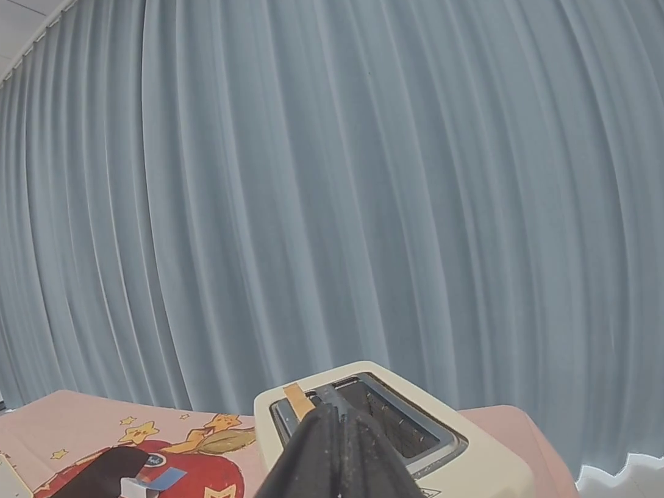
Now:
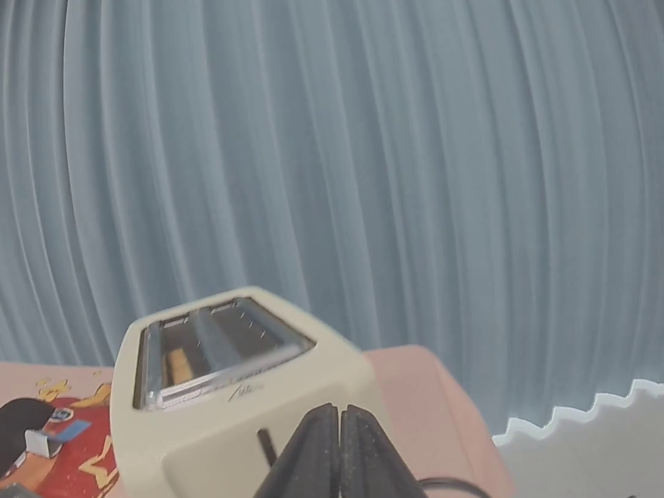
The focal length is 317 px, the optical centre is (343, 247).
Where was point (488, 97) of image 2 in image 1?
[563, 138]
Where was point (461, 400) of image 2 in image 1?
[555, 460]
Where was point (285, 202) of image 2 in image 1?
[365, 249]
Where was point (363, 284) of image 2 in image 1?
[442, 331]
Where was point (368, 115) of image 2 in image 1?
[445, 161]
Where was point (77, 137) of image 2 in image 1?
[158, 181]
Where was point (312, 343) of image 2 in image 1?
[464, 440]
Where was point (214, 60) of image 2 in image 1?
[290, 110]
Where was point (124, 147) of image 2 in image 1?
[204, 192]
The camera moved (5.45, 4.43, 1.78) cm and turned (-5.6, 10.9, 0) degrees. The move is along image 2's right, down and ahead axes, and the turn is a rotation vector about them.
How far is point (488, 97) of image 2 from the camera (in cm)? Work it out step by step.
In image 1: (563, 138)
Lens distortion: too large to triangulate
Depth: about 80.6 cm
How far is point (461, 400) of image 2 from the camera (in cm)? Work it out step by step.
In image 1: (555, 460)
Lens distortion: too large to triangulate
Depth: about 35.6 cm
